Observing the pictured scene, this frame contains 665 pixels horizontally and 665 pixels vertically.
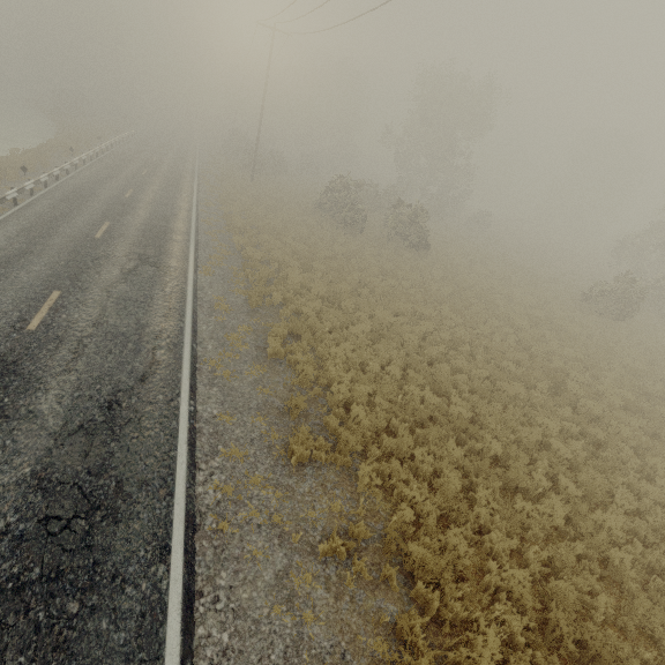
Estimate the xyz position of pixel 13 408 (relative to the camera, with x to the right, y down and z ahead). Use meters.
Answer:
(-6.07, 1.45, 6.89)

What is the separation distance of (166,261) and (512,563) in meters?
14.5

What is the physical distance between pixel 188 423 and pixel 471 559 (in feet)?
19.8

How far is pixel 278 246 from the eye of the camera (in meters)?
20.3

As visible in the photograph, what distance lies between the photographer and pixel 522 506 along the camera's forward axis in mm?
7807

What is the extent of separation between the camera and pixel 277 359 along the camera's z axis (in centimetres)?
1087

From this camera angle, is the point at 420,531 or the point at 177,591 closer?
the point at 177,591

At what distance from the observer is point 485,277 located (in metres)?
24.8

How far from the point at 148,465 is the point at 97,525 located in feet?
4.12

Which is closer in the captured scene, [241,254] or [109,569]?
[109,569]

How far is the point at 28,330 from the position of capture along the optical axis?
8943mm

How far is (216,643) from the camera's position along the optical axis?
15.5 ft

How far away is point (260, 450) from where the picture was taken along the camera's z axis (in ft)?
25.4

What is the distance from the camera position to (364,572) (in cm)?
592

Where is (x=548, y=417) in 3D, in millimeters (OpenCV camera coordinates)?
(6772, 2673, 11590)

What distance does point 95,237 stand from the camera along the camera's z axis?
49.1 ft

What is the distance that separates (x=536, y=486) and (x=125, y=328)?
1130 centimetres

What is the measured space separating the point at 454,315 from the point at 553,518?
991 centimetres

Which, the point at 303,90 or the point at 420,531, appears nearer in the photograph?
the point at 420,531

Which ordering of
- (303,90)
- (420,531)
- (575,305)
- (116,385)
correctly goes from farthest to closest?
1. (303,90)
2. (575,305)
3. (116,385)
4. (420,531)

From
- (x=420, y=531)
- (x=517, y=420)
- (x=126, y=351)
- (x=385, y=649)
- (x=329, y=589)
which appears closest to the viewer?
(x=385, y=649)

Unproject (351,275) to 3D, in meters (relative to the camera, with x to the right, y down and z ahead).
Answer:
(0.94, -2.79, 18.37)
